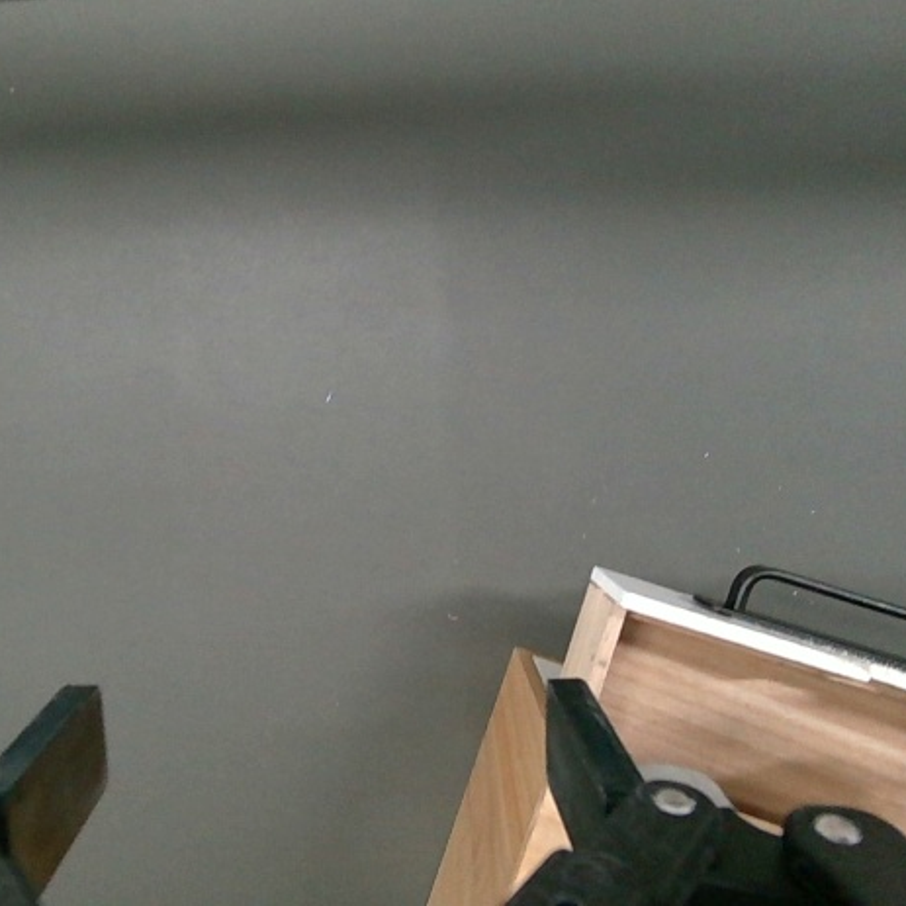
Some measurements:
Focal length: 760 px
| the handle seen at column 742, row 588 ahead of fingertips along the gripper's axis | 0.281 m |
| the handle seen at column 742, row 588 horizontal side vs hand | Right |
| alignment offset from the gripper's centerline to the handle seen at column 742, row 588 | Right 0.228 m, down 0.048 m |
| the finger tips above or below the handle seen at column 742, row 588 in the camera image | Below |
